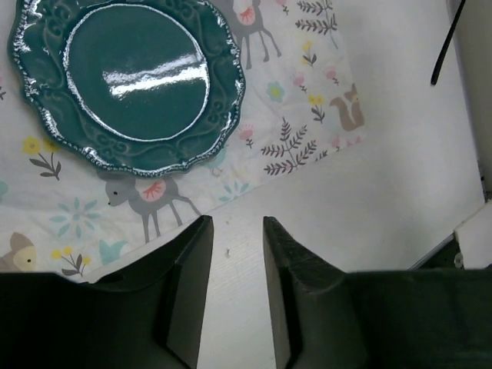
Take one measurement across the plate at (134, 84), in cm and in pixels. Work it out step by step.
Real size ~ 19.9 cm
Edges: (23, 88), (244, 88)
Size in the image = 244 - 23 = 221 px
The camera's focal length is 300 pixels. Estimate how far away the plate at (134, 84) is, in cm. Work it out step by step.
Distance = focal length * real size / size in the image = 300 * 19.9 / 221 = 27.0 cm
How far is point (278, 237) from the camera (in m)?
0.109
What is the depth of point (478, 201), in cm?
60.6
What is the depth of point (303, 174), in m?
0.393
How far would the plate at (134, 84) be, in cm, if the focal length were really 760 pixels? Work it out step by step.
Distance = focal length * real size / size in the image = 760 * 19.9 / 221 = 68.4 cm
